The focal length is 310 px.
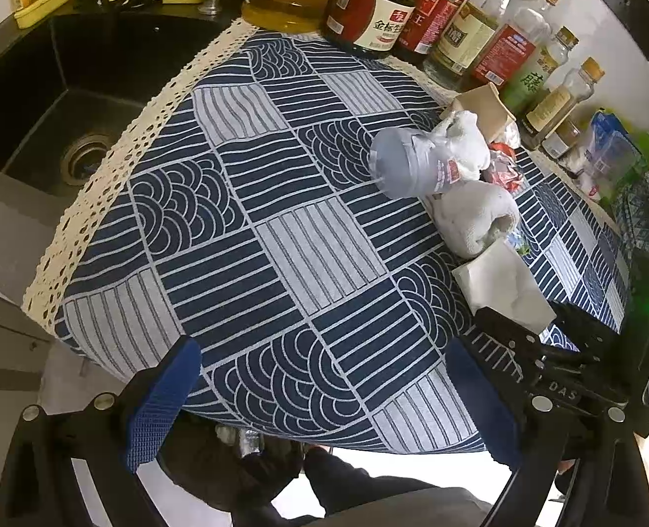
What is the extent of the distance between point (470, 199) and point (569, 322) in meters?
0.142

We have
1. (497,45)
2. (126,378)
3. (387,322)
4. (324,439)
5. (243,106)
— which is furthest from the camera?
(497,45)

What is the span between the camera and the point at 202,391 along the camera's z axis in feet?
0.528

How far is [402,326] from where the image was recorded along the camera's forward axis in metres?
0.214

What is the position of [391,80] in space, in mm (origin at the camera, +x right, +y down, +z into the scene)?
(86, -234, 335)

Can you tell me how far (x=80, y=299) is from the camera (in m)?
0.150

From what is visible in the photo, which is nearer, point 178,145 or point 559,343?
point 178,145

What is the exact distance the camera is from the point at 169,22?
0.289m

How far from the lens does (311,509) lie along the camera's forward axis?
2.792 ft

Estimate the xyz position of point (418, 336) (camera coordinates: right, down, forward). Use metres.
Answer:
(0.070, 0.054, 0.215)

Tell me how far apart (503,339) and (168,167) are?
11.02 inches

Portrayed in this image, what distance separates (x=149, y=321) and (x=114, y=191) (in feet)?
0.330

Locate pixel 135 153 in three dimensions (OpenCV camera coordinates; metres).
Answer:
(-0.148, -0.085, 0.195)

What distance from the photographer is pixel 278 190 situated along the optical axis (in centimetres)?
22.5

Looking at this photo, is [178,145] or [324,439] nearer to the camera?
[324,439]

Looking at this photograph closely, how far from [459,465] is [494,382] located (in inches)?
55.31

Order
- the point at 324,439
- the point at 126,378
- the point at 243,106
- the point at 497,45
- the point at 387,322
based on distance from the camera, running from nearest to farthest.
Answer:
the point at 126,378, the point at 324,439, the point at 387,322, the point at 243,106, the point at 497,45

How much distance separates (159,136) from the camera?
0.207m

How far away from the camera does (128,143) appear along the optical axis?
0.641 ft

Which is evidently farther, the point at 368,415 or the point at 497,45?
the point at 497,45

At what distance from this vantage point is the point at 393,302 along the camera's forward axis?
8.62 inches

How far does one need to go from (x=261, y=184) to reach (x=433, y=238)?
15.1cm

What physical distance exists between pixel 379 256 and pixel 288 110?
6.28 inches
